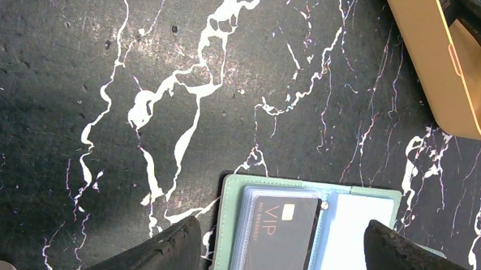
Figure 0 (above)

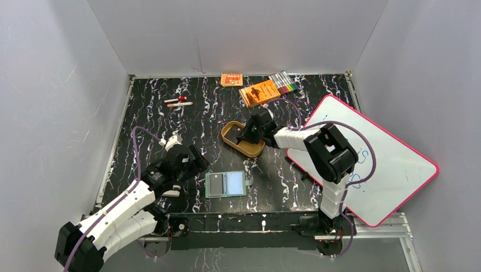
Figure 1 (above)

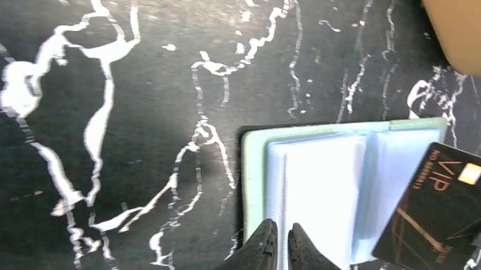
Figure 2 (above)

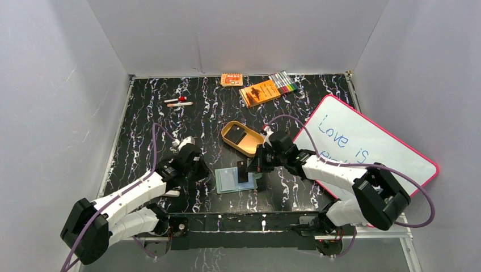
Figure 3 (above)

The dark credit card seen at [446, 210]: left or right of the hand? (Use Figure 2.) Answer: Right, no doubt.
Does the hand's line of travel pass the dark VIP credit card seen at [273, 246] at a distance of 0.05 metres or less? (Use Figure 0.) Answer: No
